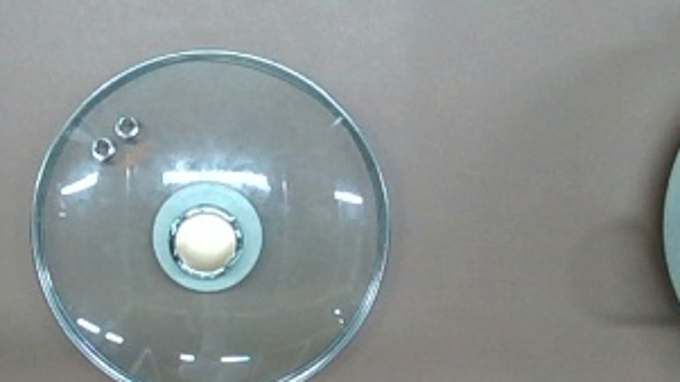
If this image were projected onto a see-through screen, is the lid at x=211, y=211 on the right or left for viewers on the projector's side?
left
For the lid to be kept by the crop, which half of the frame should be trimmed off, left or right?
right
